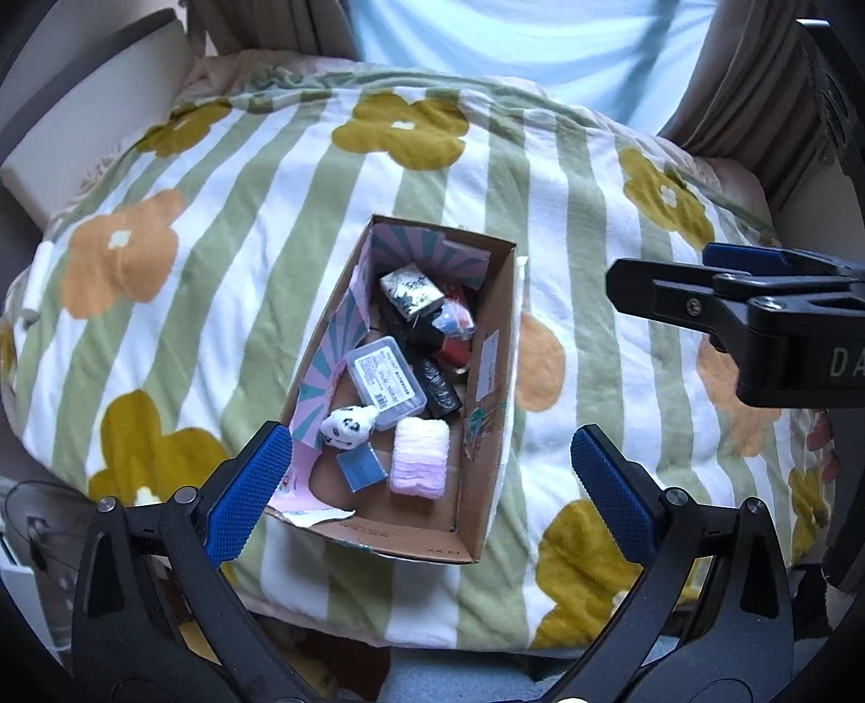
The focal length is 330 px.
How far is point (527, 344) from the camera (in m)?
0.424
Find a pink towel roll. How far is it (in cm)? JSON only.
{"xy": [421, 457], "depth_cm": 29.8}
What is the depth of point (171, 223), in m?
0.430
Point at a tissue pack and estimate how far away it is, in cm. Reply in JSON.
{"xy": [411, 290], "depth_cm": 39.1}
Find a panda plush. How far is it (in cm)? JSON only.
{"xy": [349, 428], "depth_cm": 29.1}
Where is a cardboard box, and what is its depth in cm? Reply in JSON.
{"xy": [488, 379], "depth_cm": 32.6}
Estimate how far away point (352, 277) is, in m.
0.341
